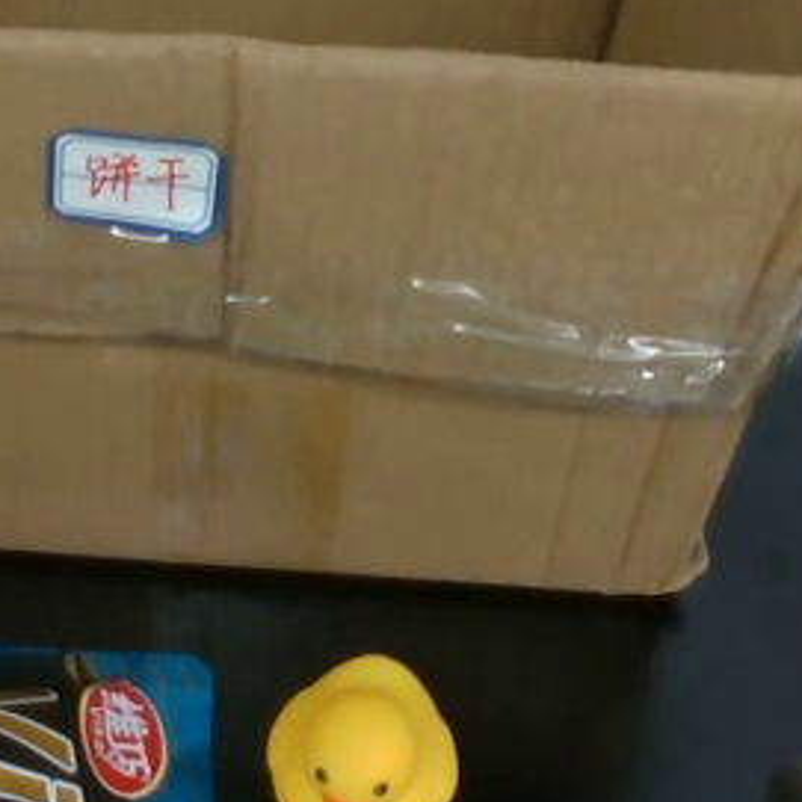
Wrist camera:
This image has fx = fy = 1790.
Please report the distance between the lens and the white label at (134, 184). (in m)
0.392
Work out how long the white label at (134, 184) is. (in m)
0.037
